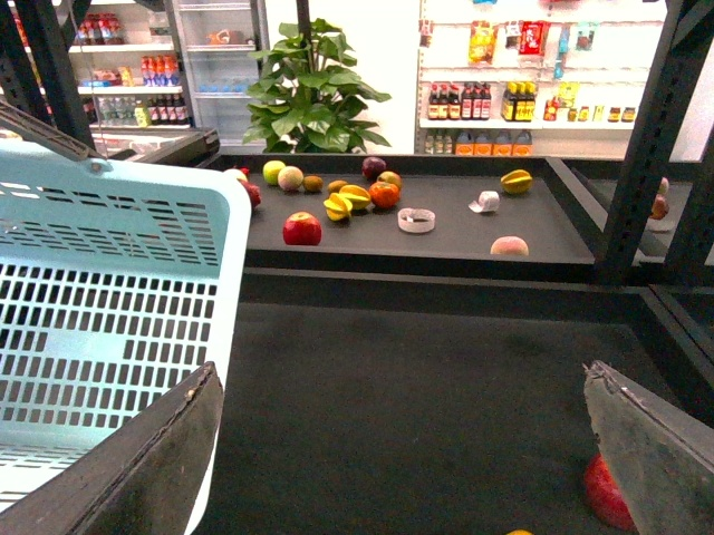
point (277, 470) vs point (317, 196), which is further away The farther one is point (317, 196).
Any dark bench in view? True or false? true
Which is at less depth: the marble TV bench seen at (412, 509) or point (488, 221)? This photo doesn't show any marble TV bench.
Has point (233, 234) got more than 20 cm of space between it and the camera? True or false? true
